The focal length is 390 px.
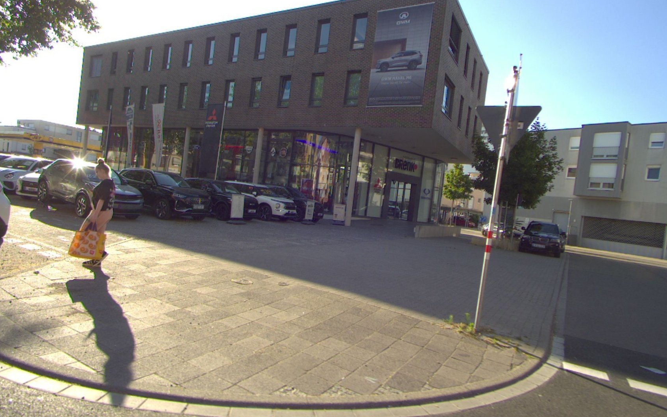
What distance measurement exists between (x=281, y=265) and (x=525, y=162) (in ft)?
52.1

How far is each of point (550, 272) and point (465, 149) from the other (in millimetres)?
15484

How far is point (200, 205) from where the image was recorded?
14.4 meters

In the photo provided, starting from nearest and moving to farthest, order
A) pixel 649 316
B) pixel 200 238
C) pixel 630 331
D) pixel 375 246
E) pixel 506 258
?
pixel 630 331
pixel 649 316
pixel 200 238
pixel 375 246
pixel 506 258

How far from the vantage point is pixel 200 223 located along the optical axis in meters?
14.9

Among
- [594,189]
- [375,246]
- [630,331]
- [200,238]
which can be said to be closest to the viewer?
[630,331]

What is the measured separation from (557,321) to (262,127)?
22.4 metres

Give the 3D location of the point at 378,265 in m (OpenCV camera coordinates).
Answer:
(1.15, 1.39, 9.91)

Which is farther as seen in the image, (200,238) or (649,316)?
(200,238)

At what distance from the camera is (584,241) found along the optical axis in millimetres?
40786

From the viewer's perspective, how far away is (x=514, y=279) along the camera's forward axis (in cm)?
1079

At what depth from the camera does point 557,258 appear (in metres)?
19.1

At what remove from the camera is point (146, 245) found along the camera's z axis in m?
8.64

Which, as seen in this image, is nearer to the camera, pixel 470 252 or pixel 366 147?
pixel 470 252

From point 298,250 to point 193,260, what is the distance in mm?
3618

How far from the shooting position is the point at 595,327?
21.6 feet

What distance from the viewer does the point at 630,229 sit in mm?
43161

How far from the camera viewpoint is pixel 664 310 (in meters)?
8.84

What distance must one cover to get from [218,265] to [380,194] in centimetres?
2139

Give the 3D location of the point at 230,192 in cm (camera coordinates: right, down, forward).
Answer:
(-467, -68, 1755)

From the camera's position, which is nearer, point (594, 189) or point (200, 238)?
point (200, 238)

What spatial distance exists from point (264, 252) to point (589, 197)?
4172 cm

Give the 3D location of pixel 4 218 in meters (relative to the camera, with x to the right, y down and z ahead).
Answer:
(-6.27, 0.18, 7.27)
